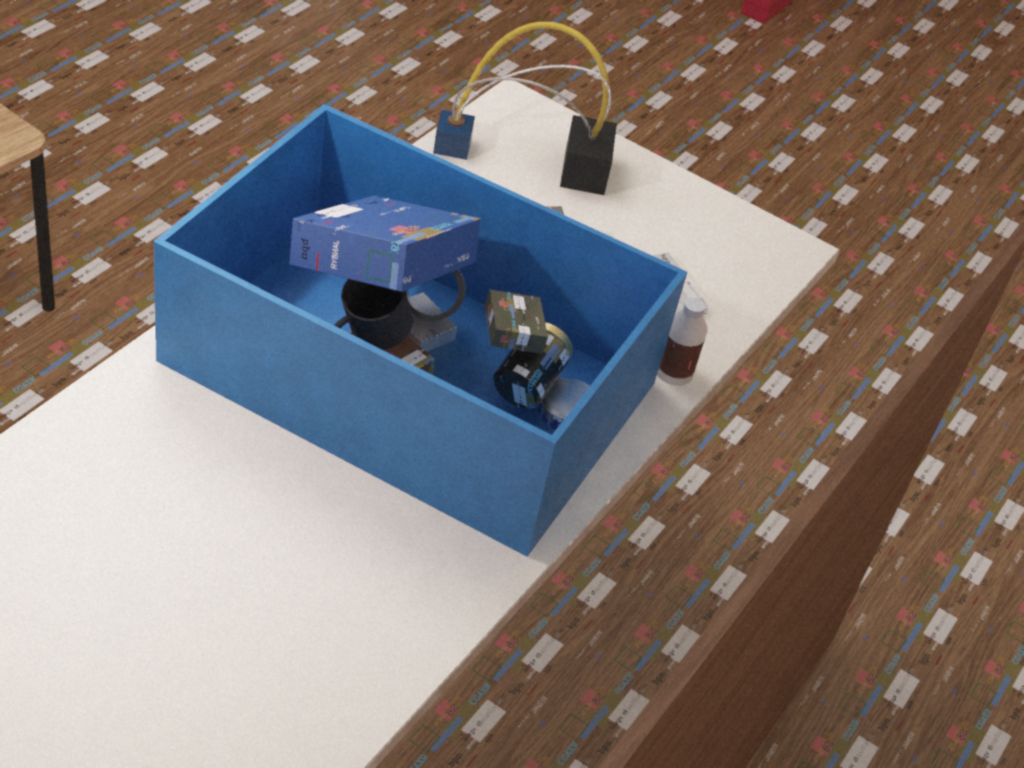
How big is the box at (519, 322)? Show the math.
Real size ≈ 8.3 cm
Opposite edges: (486, 317), (545, 326)
Size in the image = √((545 − 486)² + (326 − 317)²) = 60 px
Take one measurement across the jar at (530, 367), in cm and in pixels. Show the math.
Real size ≈ 12.5 cm
Opposite edges: (507, 401), (558, 328)
Size in the image = √((558 − 507)² + (401 − 328)²) = 89 px
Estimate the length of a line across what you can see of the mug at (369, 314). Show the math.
Real size ≈ 10.1 cm
Opposite edges: (344, 309), (412, 324)
Size in the image = √((412 − 344)² + (324 − 309)²) = 70 px
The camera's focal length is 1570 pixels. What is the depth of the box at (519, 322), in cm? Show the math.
Distance from the camera = focal length × real size ÷ size in the image = 1570 × 8.3 ÷ 60 = 217.2 cm
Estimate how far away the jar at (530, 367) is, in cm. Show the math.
Distance from the camera = focal length × real size ÷ size in the image = 1570 × 12.5 ÷ 89 = 220.5 cm
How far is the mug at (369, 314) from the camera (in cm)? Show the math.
Distance from the camera = focal length × real size ÷ size in the image = 1570 × 10.1 ÷ 70 = 226.5 cm
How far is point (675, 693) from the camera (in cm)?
167.8
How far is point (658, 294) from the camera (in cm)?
221.0
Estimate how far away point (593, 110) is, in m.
4.342
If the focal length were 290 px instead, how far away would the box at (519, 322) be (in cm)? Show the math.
Distance from the camera = focal length × real size ÷ size in the image = 290 × 8.3 ÷ 60 = 40.1 cm
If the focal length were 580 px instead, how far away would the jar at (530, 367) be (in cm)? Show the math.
Distance from the camera = focal length × real size ÷ size in the image = 580 × 12.5 ÷ 89 = 81.5 cm
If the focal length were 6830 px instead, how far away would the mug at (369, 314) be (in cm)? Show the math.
Distance from the camera = focal length × real size ÷ size in the image = 6830 × 10.1 ÷ 70 = 985.5 cm
